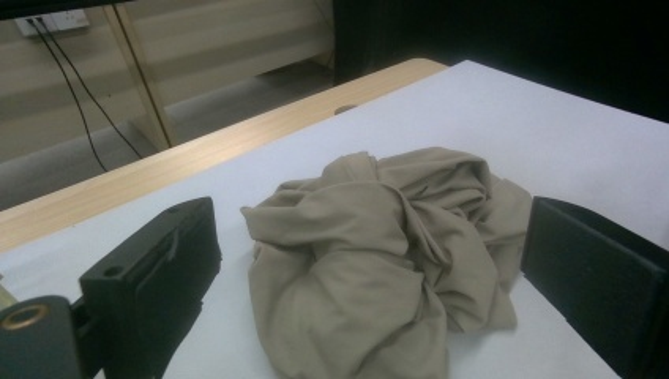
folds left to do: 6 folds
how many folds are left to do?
there are 6 folds left to do.
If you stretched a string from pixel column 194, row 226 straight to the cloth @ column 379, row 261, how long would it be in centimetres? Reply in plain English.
13.8 cm or so.
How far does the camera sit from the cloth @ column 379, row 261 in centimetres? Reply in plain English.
It's about 20.1 cm away.
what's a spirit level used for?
it's used to check whether a surface is perfectly horizontal or vertical.
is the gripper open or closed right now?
it's open
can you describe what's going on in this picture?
a crumpled grayish-tan cloth sits on a white surface on top of a light wooden table, with dark gripper fingers on either side of the view. in the background there's a pale wall or panel with an outlet and two black cables hanging down, plus a dark area at the upper right.
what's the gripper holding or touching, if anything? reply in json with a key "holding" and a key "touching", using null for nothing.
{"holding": null, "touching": null}
